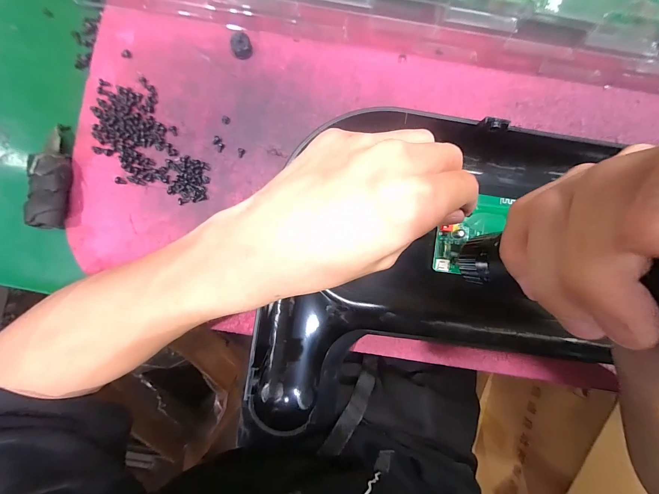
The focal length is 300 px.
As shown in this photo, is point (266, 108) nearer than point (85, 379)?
No

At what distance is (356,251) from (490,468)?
0.81 m

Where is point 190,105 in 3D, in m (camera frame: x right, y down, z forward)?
(-0.101, -0.103, 0.218)

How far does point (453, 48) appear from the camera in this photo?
0.755ft

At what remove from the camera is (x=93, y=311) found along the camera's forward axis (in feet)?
0.52

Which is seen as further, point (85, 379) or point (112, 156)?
point (112, 156)

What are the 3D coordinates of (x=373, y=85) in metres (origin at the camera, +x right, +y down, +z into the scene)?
(0.033, -0.123, 0.226)

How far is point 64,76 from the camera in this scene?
0.771ft

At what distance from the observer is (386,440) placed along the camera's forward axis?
38.3cm

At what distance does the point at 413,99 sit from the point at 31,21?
0.953 ft

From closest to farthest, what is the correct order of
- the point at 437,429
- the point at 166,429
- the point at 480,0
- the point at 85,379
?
1. the point at 85,379
2. the point at 480,0
3. the point at 437,429
4. the point at 166,429

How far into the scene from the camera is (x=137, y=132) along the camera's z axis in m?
0.21

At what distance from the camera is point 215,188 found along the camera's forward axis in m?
0.22

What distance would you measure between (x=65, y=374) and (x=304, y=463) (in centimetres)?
27.1

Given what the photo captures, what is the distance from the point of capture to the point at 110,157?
211 millimetres

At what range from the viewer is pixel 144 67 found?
21.6 cm

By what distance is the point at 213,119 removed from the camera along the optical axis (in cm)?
21.8

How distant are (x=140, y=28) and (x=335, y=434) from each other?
44.2cm

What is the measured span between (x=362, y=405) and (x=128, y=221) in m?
0.34

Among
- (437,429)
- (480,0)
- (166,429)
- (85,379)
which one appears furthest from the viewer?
(166,429)

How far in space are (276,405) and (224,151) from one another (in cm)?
17.9

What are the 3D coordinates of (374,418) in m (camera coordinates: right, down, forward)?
(0.057, 0.219, 0.380)
